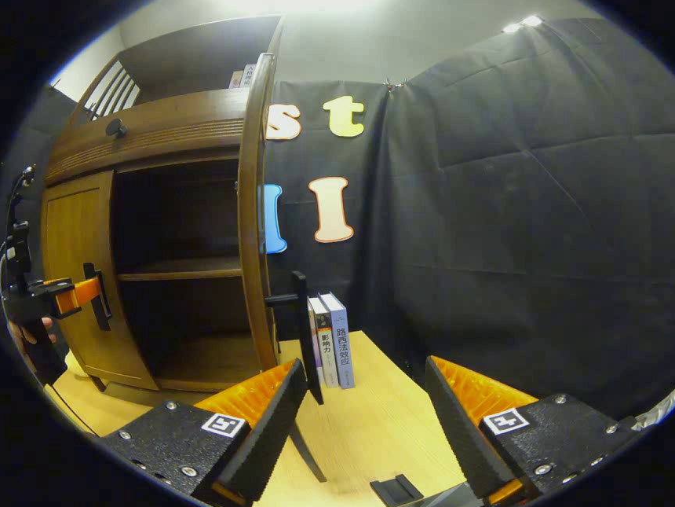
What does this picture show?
A fisheye view past a gripper with black and orange fingers shows a wooden cabinet and some books on a light wood surface, with black cloth and colourful cutout letters behind.
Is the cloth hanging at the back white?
No, the cloth hanging at the back is black.
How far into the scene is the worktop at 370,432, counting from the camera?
379 mm
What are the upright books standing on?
The light wood surface
